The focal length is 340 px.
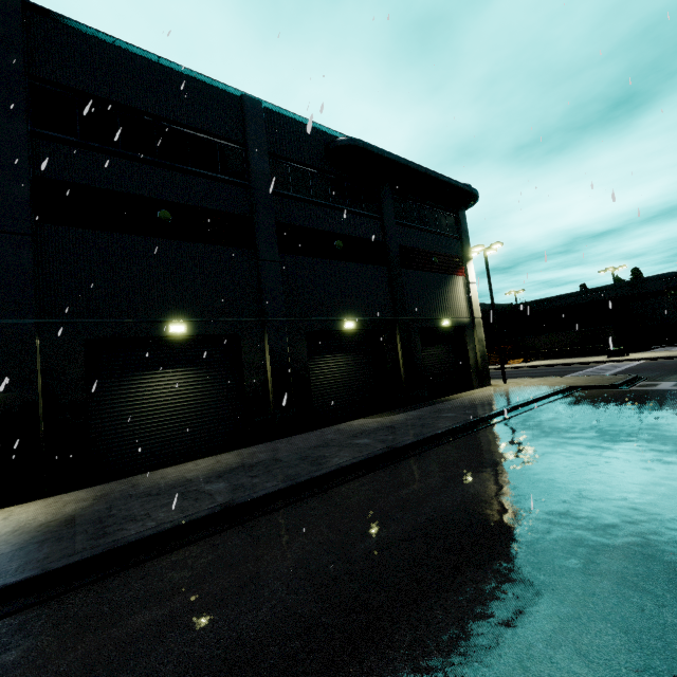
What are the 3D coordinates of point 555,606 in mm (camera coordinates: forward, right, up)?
(3773, 2423, -2989)

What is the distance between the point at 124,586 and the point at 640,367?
34976mm

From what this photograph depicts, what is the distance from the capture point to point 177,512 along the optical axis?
23.4 feet

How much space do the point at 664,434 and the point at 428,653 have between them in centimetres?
1018

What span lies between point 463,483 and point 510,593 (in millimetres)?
3586

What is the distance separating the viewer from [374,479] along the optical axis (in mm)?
8477

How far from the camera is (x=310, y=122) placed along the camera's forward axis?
1275 mm

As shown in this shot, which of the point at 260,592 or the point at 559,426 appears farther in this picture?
the point at 559,426

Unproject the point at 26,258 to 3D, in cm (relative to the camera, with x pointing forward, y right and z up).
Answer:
(967, -890, 228)

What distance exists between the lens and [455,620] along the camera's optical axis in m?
3.74

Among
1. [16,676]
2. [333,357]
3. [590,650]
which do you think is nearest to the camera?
[590,650]

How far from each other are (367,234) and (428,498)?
581 inches

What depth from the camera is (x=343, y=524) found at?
20.7ft

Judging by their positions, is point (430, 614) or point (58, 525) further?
point (58, 525)

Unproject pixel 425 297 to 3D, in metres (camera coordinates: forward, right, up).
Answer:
(21.08, 5.43, 2.54)

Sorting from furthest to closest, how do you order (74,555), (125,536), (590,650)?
(125,536)
(74,555)
(590,650)

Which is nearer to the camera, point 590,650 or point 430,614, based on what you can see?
point 590,650

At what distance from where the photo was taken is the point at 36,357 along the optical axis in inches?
375

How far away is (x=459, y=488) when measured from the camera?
7344mm

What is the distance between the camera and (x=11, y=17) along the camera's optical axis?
401 inches

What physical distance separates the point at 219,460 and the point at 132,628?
282 inches

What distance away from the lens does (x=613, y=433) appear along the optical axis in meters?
10.1

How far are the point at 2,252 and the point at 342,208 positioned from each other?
43.9ft
